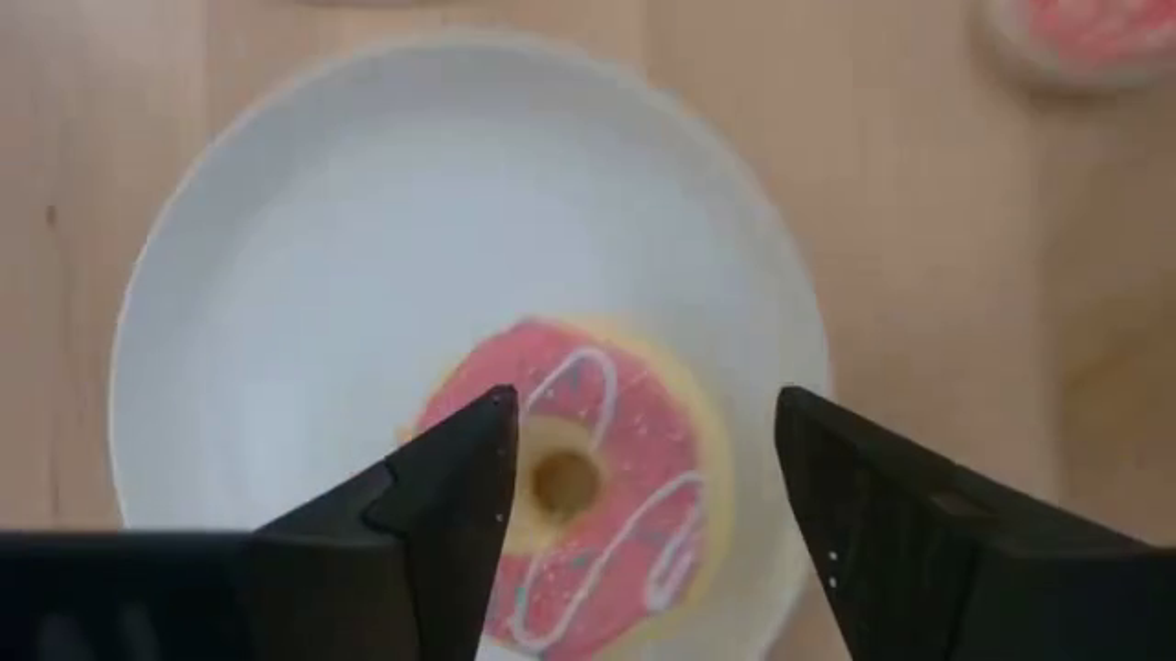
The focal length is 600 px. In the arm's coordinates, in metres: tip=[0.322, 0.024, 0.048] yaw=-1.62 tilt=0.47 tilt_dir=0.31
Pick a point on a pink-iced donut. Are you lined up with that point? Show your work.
Pink-iced donut: pixel (579, 487)
Going straight down, the gripper lands at: (654, 421)
Gap right in the picture ≈ -0.019 m
Gap up in the picture ≈ -0.017 m
Picture right, in the arm's axes = (cos(yaw), sin(yaw)) = (cos(-1.62), sin(-1.62)) = (-0.049, -0.999)
Picture up, in the arm's axes = (-sin(yaw), cos(yaw)) = (0.999, -0.049)
Move = gap right × picture right + gap up × picture up = -0.019 × (-0.049, -0.999) + (-0.017) × (0.999, -0.049) = (-0.016, 0.020) m
New position = tip + move = (0.322, 0.024) + (-0.016, 0.020) = (0.306, 0.044) m
Distance to move = √((-0.016)² + 0.020²) = 0.026 m
Lined up (within 0.02 m)? 0.026 ≥ 0.02, so no
